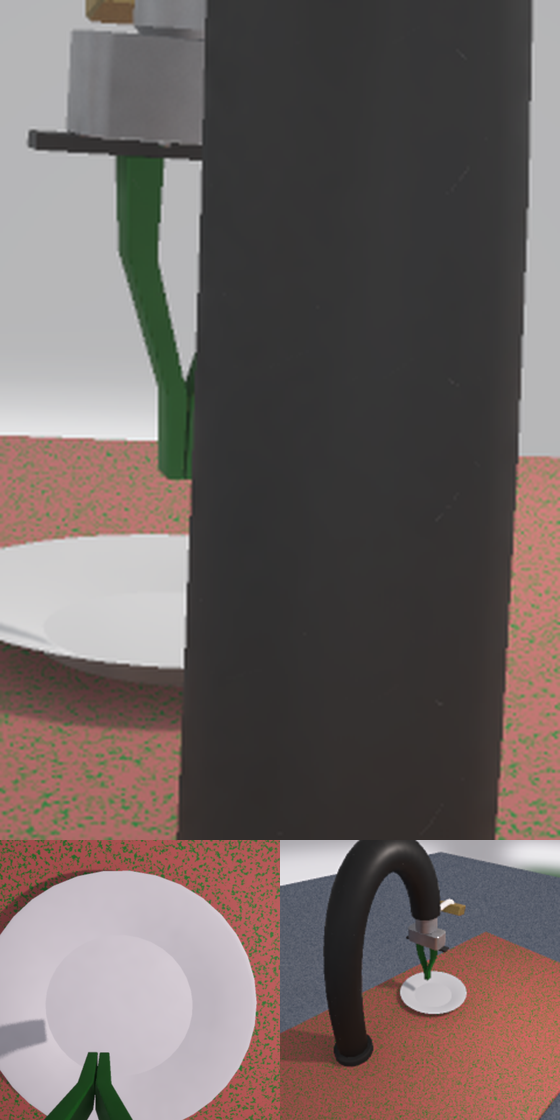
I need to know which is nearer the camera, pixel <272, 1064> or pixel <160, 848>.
Pixel <160, 848>.
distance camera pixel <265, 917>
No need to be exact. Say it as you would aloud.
Twenty-three centimetres.
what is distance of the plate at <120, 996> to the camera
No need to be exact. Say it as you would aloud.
Twenty-four centimetres.
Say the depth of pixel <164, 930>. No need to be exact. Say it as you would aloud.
Twenty-two centimetres.
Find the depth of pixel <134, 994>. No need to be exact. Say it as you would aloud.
Twenty-four centimetres.
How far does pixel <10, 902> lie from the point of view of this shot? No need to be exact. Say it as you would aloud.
Twenty-two centimetres.
